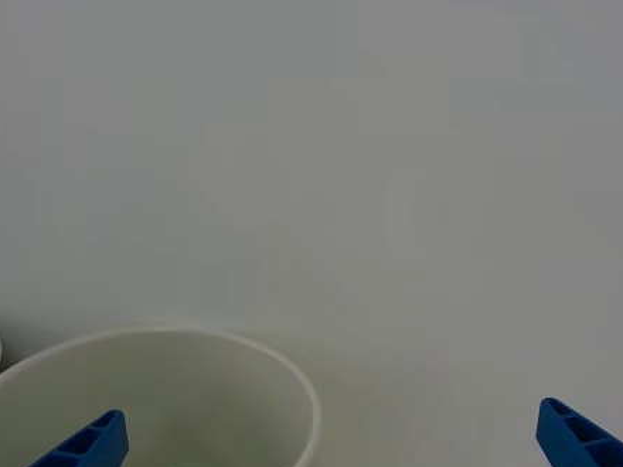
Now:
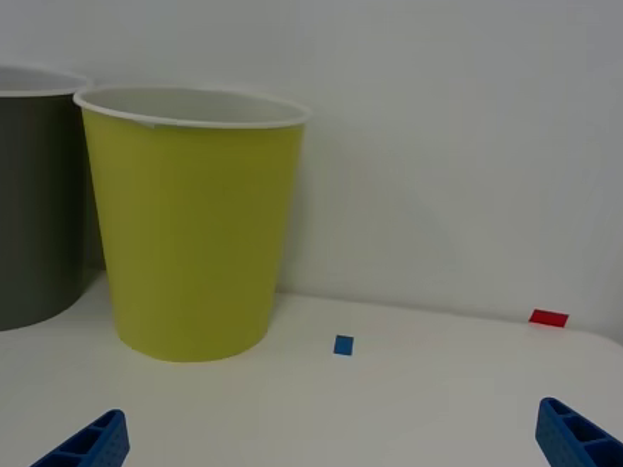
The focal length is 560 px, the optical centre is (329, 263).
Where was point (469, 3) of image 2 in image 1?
[533, 219]
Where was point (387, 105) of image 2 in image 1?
[419, 345]
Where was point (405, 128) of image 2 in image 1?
[444, 371]
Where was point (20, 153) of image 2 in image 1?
out of view
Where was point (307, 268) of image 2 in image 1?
out of view
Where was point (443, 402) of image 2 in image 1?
out of view
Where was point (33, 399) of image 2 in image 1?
out of view
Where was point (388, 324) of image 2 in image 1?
out of view
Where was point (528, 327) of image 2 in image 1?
out of view
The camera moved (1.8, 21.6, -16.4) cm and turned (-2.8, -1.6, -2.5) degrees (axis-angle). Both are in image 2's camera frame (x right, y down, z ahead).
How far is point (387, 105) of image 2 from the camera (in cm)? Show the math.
Same point in image 1: (419, 345)
Lens distortion: small
With the camera's turn undone = (419, 345) rotated by (2.8, 1.6, 2.5) degrees = (431, 322)
Shift in y = 322 - 105 = 217 px
Pixels from centre = 322 - 263 = 59 px
Depth = (focal length * move down - pixels from centre * move ahead) / shift = (560 * 21.6 - 59 * (-16.4)) / 217 = (12096 - (-967.6)) / 217 = 13063.6 / 217 = 60.2 cm
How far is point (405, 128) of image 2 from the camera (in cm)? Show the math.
Same point in image 1: (444, 371)
Lens distortion: small
With the camera's turn undone = (444, 371) rotated by (2.8, 1.6, 2.5) degrees = (455, 349)
Shift in y = 349 - 128 = 221 px
Pixels from centre = 349 - 263 = 86 px
Depth = (focal length * move down - pixels from centre * move ahead) / shift = (560 * 21.6 - 86 * (-16.4)) / 221 = (12096 - (-1410.4)) / 221 = 13506.4 / 221 = 61.1 cm
